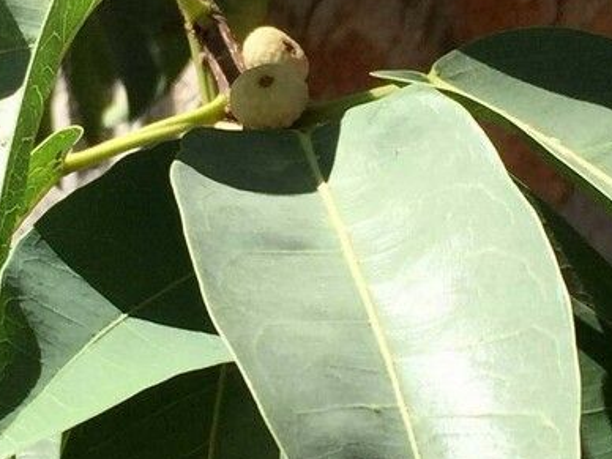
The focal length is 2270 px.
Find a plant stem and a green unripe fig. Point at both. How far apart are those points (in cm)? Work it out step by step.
Plant stem: pixel (145, 136), depth ≈ 31.9 cm
Green unripe fig: pixel (268, 95), depth ≈ 30.9 cm
Difference in the image plane ≈ 1.8 cm
Depth difference = 31.9 − 30.9 = 1.0 cm
Total distance = √(difference in the image plane² + depth difference²) = √(1.8² + 1.0²) = 2.1 cm
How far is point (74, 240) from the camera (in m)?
0.295
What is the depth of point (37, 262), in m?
0.286
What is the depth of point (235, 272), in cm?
27.2
